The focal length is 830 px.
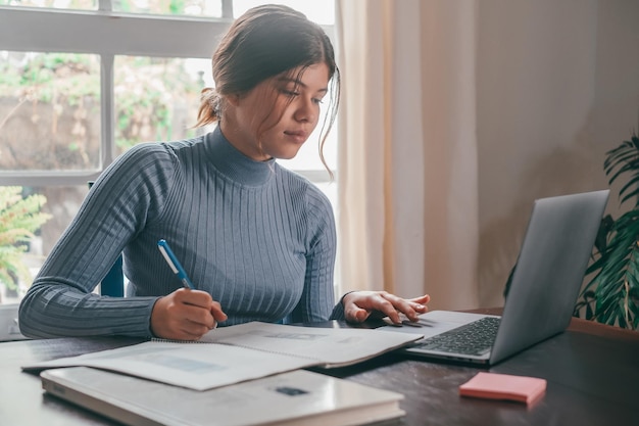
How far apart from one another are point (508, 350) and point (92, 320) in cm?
59

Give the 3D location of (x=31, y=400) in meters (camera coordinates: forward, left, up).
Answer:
(0.87, 0.30, -0.20)

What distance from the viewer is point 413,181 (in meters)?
2.30

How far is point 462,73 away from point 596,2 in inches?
25.4

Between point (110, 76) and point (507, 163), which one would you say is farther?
point (507, 163)

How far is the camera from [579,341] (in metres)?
1.21

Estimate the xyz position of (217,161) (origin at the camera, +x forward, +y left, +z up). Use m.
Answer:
(1.56, 0.19, 0.10)

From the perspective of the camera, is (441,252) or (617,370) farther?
(441,252)

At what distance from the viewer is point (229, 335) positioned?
1123 mm

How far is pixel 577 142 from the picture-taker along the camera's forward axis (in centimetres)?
268

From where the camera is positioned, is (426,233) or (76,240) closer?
(76,240)

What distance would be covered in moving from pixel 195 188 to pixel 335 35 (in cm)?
87

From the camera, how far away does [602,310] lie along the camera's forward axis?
88.0 inches

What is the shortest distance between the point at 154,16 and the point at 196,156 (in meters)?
0.76

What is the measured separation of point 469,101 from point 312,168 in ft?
1.60

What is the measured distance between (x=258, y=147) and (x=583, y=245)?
2.03ft

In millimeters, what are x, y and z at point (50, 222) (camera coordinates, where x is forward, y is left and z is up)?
(2113, 688, -23)

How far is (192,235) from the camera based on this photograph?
1.47m

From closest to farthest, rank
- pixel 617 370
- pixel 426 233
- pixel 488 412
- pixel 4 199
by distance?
pixel 488 412, pixel 617 370, pixel 4 199, pixel 426 233

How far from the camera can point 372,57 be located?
86.9 inches

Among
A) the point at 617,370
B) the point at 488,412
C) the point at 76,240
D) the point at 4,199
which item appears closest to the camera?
the point at 488,412

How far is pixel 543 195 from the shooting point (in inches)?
104

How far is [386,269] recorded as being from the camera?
231 cm
